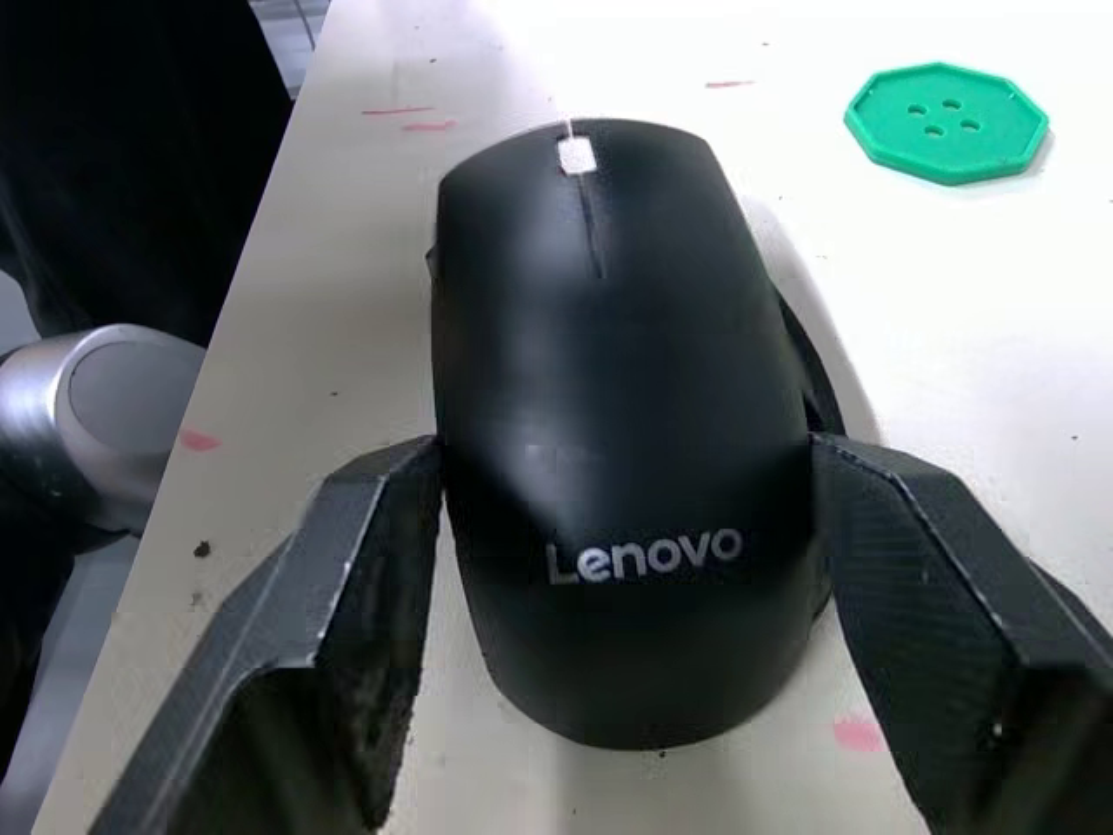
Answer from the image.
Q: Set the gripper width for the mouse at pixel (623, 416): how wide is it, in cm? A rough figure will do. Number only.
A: 6
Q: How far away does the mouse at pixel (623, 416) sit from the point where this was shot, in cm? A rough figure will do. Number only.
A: 10
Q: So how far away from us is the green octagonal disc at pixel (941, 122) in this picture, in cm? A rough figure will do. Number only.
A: 17
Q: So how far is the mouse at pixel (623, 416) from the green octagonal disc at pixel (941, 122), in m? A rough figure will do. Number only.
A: 0.14
